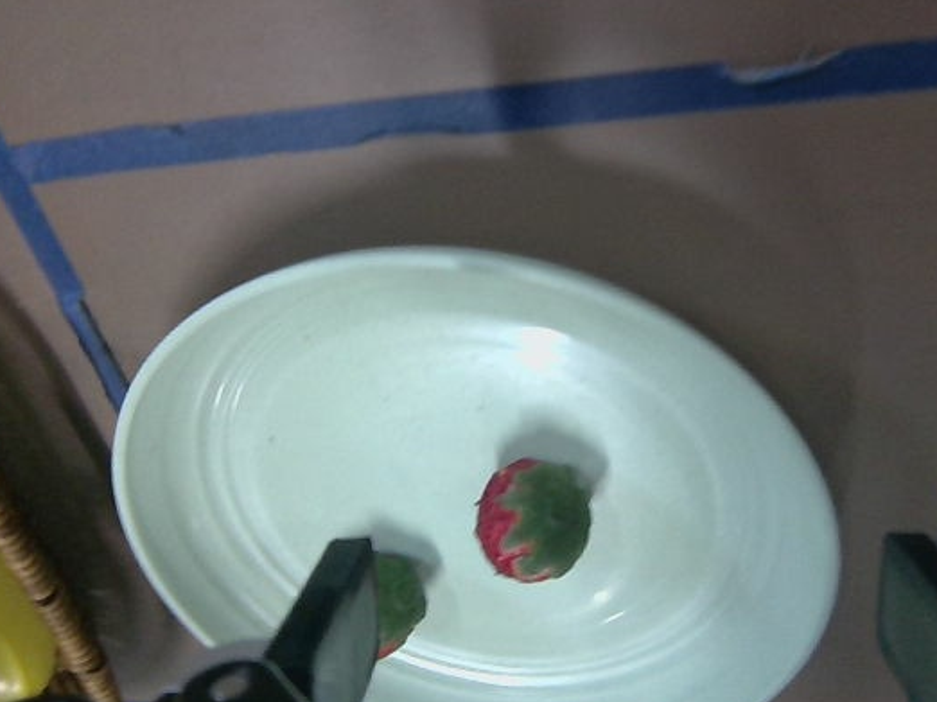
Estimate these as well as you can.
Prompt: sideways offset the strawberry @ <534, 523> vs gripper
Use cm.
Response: left by 2.0

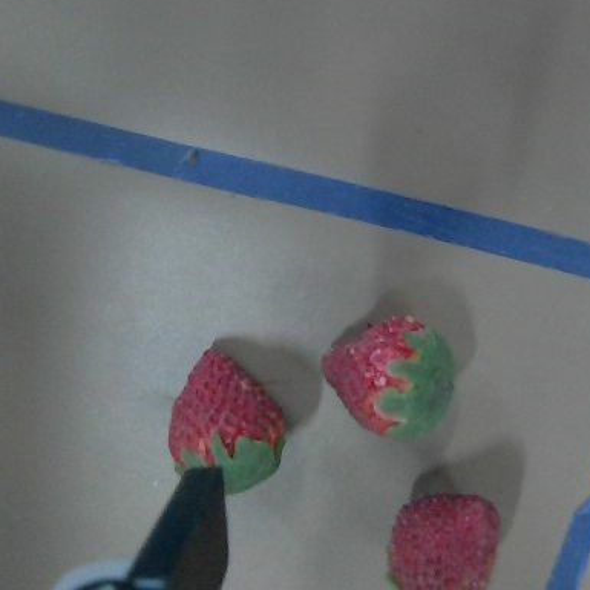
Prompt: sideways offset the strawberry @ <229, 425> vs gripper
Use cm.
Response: left by 5.2

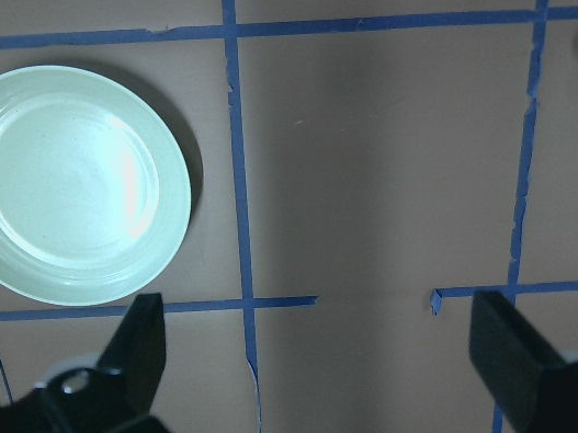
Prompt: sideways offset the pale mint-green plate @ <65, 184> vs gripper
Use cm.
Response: left by 19.3

